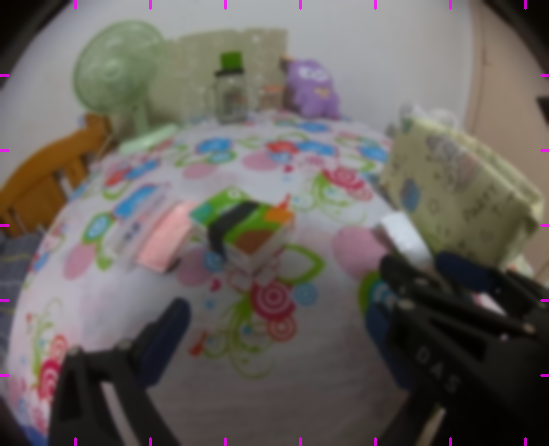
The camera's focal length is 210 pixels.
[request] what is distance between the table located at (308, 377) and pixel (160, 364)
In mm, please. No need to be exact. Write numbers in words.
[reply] Seventy-nine millimetres
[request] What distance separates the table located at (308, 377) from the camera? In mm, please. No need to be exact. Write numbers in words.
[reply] One hundred millimetres
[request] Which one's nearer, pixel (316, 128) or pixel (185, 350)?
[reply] Pixel (185, 350)
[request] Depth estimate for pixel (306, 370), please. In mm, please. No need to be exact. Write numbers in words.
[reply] One hundred three millimetres
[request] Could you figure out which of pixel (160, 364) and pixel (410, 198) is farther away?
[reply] Pixel (410, 198)
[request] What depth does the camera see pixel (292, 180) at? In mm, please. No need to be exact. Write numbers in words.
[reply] Two hundred forty-two millimetres
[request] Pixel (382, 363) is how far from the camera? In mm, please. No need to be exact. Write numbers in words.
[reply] One hundred one millimetres
